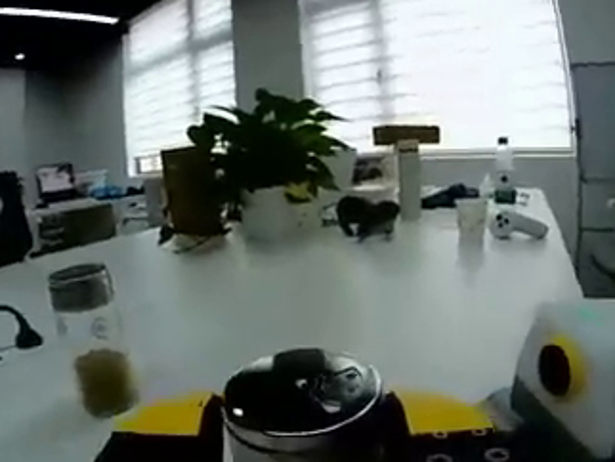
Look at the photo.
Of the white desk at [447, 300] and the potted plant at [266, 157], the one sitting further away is the potted plant.
